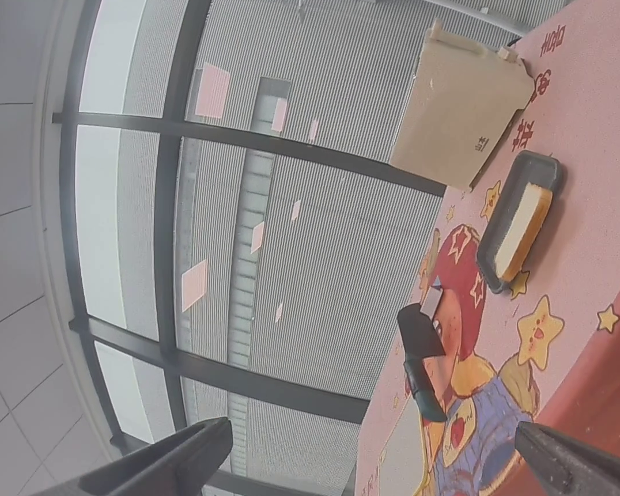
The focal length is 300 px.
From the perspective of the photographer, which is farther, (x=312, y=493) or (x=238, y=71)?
(x=312, y=493)

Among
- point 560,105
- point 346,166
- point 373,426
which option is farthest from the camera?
point 346,166

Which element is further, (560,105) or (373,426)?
(373,426)

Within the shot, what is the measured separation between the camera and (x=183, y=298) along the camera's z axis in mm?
1894

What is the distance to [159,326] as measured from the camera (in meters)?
1.946

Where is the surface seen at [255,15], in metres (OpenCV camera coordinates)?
(-0.308, -1.118, 1.276)

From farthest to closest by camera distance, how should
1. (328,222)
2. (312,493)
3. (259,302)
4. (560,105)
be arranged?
(312,493) → (259,302) → (328,222) → (560,105)

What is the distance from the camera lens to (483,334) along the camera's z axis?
0.307 m

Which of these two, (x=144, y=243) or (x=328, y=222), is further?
(x=144, y=243)

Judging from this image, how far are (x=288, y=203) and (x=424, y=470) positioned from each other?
135.3 centimetres

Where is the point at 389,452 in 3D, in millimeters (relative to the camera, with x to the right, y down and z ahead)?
(157, 445, 545)

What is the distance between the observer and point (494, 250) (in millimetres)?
336

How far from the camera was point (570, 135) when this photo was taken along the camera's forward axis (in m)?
0.216

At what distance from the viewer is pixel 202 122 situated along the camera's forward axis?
58.20 inches

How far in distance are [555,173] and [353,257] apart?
4.420 ft

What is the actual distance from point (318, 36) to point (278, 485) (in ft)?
11.291

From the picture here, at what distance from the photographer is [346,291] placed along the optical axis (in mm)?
1629

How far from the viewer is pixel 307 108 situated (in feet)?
4.483

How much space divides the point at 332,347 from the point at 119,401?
2199 mm

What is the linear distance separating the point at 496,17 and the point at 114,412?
13.548 ft

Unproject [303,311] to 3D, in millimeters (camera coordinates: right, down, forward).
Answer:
(-44, 365, 1729)

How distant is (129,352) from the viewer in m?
1.969

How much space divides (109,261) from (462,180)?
7.234 ft
